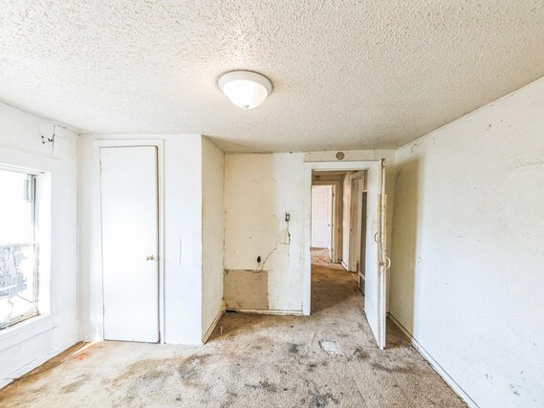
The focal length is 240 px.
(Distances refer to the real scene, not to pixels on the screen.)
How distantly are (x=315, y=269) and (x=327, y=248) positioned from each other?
248 cm

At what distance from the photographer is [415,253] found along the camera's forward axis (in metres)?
2.50

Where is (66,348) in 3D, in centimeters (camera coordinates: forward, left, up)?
(222, 197, -138)

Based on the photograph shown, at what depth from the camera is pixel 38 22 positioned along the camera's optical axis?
89 centimetres

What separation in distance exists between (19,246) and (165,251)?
3.73 feet

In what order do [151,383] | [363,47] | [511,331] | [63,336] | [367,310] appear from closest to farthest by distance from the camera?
1. [363,47]
2. [511,331]
3. [151,383]
4. [63,336]
5. [367,310]

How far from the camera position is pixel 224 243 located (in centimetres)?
318

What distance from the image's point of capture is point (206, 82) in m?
1.35

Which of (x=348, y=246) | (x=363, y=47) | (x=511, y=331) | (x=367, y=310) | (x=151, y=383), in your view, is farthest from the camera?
(x=348, y=246)

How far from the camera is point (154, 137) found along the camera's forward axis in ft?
7.76

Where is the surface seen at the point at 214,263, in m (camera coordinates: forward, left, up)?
(2.81, 0.69, -0.71)

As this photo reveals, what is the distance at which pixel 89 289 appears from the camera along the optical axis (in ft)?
7.79

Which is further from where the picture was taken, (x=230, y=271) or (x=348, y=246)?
(x=348, y=246)

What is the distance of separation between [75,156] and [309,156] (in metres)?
2.58

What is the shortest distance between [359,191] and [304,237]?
1.91 metres

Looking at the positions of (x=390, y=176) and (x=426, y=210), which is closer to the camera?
(x=426, y=210)

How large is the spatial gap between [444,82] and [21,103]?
2.81 metres

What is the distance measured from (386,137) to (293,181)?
1194mm

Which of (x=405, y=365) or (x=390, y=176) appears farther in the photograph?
(x=390, y=176)

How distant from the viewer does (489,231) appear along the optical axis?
1.60 m

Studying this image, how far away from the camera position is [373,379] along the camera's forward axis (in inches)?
76.3

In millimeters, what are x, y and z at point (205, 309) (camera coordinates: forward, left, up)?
(2481, 709, -1112)

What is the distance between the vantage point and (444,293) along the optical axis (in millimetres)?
2036
